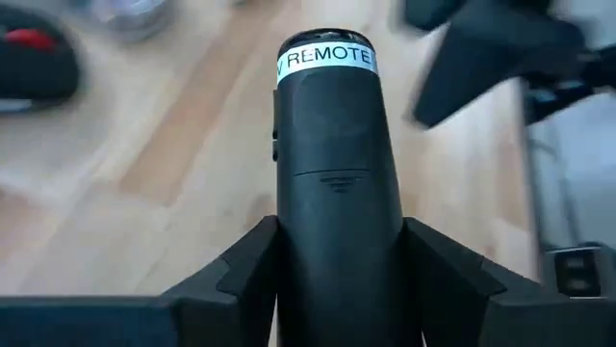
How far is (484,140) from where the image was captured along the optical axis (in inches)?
13.71

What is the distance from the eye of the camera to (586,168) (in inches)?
73.98

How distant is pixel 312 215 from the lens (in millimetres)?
93

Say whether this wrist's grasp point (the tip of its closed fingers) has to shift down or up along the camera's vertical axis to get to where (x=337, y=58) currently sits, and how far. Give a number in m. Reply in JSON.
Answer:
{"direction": "up", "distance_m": 0.062}

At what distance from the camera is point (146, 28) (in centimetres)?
21.5

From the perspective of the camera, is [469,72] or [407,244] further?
[469,72]

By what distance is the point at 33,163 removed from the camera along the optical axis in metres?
0.17

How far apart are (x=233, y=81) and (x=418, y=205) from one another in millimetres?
184

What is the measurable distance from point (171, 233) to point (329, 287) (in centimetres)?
12.9

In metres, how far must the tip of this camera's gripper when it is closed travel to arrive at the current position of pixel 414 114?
0.06

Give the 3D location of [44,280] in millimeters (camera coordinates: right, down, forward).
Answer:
(-129, 50, 150)

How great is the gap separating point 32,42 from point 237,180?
13.0 centimetres

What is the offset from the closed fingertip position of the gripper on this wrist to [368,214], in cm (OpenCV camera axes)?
(0.7, -0.8, -1.8)

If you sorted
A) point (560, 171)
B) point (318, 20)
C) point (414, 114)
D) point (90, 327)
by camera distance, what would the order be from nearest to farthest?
point (90, 327) → point (414, 114) → point (318, 20) → point (560, 171)

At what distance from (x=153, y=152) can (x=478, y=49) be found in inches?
7.35

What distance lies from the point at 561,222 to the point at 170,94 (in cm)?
191.3

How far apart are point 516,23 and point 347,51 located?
8.4 centimetres

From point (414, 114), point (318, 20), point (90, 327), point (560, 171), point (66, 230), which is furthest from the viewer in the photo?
point (560, 171)

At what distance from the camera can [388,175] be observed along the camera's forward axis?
0.10m

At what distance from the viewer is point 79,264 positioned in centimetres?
15.8

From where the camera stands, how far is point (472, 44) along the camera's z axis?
0.14 metres

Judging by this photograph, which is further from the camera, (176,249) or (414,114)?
(176,249)

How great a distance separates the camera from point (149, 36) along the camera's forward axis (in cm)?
22.4

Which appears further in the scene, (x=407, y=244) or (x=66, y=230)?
(x=66, y=230)

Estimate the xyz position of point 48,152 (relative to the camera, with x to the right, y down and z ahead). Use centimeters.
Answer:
(-14.5, -1.3, 17.1)

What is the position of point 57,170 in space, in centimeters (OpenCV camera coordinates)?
(-13.9, -0.3, 16.9)

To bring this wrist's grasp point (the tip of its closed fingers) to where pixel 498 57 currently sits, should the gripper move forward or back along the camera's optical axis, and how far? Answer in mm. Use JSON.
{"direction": "forward", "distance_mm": 27}
